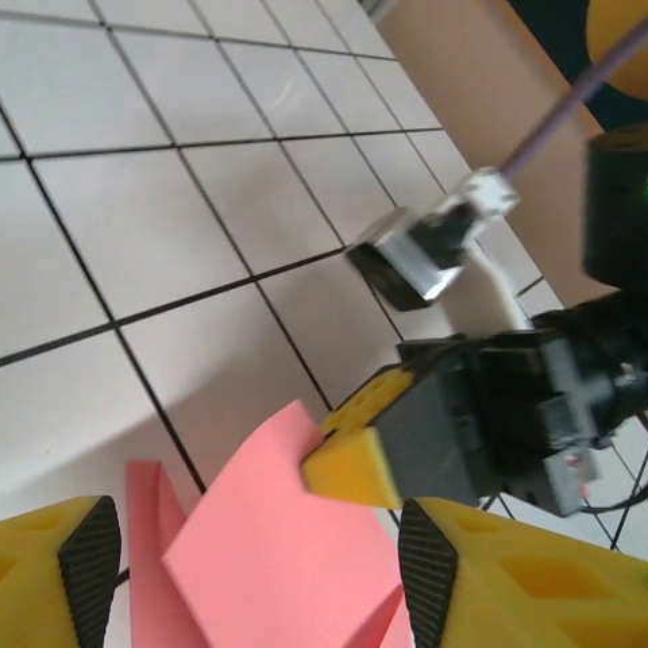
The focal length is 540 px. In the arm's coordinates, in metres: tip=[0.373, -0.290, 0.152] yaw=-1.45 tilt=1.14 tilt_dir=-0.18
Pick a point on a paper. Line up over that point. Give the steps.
Paper: pixel (267, 554)
Where the gripper would land: (46, 600)
Error right in the image ≈ 0.072 m
Error up in the image ≈ 0.017 m
Image right, in the arm's axes = (cos(yaw), sin(yaw)) = (cos(-1.45), sin(-1.45)) = (0.121, -0.993)
Image up, in the arm's axes = (-sin(yaw), cos(yaw)) = (0.993, 0.121)
Move = error right * image right + error up * image up = 0.072 * (0.121, -0.993) + 0.017 * (0.993, 0.121) = (0.026, -0.069) m
Goal = tip + move = (0.373, -0.290) + (0.026, -0.069) = (0.399, -0.359) m
Distance to move = sqrt(0.026^2 + (-0.069)^2) = 0.074 m
Lined up already (within 0.02 m)? 0.074 >= 0.02, so no
